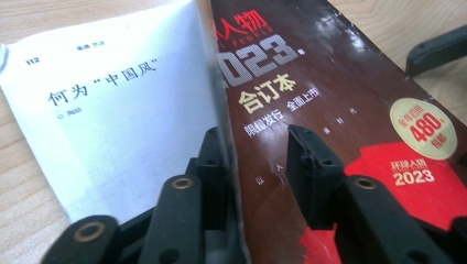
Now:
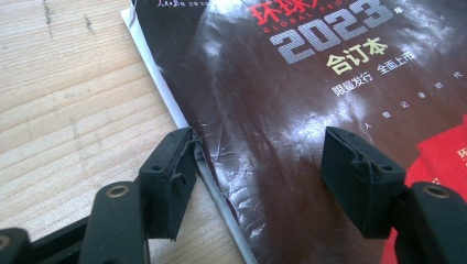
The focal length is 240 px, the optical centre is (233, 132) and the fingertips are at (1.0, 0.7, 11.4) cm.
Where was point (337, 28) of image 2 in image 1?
[248, 63]
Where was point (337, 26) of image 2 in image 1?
[248, 62]
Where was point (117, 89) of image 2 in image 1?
out of view
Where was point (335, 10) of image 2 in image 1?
[246, 45]
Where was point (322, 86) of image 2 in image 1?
[234, 125]
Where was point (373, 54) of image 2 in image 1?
[283, 90]
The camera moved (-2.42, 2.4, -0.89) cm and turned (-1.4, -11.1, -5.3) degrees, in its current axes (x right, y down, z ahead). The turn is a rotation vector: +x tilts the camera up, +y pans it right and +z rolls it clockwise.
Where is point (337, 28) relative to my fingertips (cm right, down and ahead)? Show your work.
In image 1: (248, 63)
Lens distortion: small
Corrected for the turn = (248, 63) rotated by (1.4, 11.1, 5.3) degrees = (303, 58)
Parallax in x = 303 − 337 = -34 px
Pixels from centre = 303 − 233 = 70 px
Depth = (focal length × move right − pixels from centre × move ahead) ÷ parallax = (240 × (-2.42) − 70 × (-0.89)) ÷ (-34) = (-580.8 − (-62.3)) ÷ (-34) = -518.5 ÷ (-34) = 15.2 cm
Right of the camera = (x − centre x) × depth ÷ focal length = (337 − 233) × 15.2 ÷ 240 = 6.6 cm
Down from the camera = (y − centre y) × depth ÷ focal length = (28 − 132) × 15.2 ÷ 240 = -6.6 cm
Offset = (right, down, depth) − fingertips = (6.6, -6.6, 15.2) − (1.0, 0.7, 11.4) = (5.6, -7.3, 3.8) cm
Between the fingers? no
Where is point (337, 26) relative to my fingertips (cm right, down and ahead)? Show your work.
In image 1: (248, 62)
Lens distortion: small
Corrected for the turn = (248, 62) rotated by (1.4, 11.1, 5.3) degrees = (303, 57)
Parallax in x = 303 − 337 = -34 px
Pixels from centre = 303 − 233 = 70 px
Depth = (focal length × move right − pixels from centre × move ahead) ÷ parallax = (240 × (-2.42) − 70 × (-0.89)) ÷ (-34) = (-580.8 − (-62.3)) ÷ (-34) = -518.5 ÷ (-34) = 15.2 cm
Right of the camera = (x − centre x) × depth ÷ focal length = (337 − 233) × 15.2 ÷ 240 = 6.6 cm
Down from the camera = (y − centre y) × depth ÷ focal length = (26 − 132) × 15.2 ÷ 240 = -6.7 cm
Offset = (right, down, depth) − fingertips = (6.6, -6.7, 15.2) − (1.0, 0.7, 11.4) = (5.6, -7.4, 3.8) cm
Between the fingers? no
